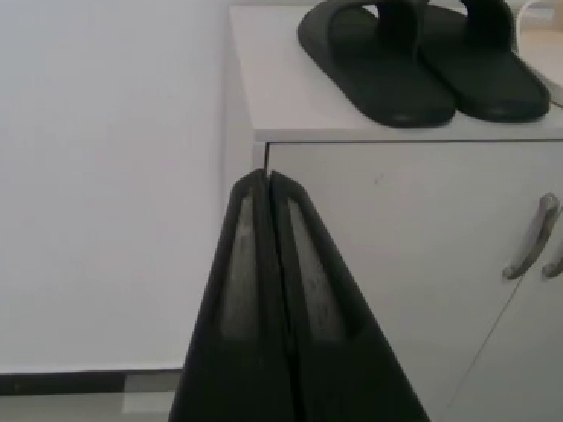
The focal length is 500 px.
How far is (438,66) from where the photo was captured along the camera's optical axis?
13.38 inches

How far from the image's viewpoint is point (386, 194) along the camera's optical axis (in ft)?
1.064

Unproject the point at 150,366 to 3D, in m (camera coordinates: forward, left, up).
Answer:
(0.796, 0.218, -0.256)

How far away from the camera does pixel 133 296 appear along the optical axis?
2.259ft

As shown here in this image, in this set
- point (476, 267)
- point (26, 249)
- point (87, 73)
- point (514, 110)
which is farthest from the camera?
point (26, 249)

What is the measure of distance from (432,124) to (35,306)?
607 millimetres

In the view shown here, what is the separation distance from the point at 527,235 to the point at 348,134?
0.177 meters

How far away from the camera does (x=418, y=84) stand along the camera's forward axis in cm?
31.6

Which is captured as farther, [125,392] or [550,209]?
[125,392]

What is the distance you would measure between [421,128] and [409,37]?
0.091m

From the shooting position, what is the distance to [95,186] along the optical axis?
0.570 metres

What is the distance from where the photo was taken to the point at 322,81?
1.090 ft

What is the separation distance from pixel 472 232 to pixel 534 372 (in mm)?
243

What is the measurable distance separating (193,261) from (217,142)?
18.7cm

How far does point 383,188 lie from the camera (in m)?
0.320

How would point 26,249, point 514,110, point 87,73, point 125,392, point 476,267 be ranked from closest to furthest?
point 514,110 → point 476,267 → point 87,73 → point 26,249 → point 125,392

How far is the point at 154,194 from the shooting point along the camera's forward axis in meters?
0.590

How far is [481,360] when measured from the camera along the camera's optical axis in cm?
48.7

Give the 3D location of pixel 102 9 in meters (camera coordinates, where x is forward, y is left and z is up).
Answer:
(0.457, 0.173, 0.194)

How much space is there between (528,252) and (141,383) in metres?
0.648

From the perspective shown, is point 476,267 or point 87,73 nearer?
point 476,267

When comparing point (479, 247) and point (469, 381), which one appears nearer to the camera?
point (479, 247)

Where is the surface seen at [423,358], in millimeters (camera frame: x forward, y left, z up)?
(469, -127, -135)
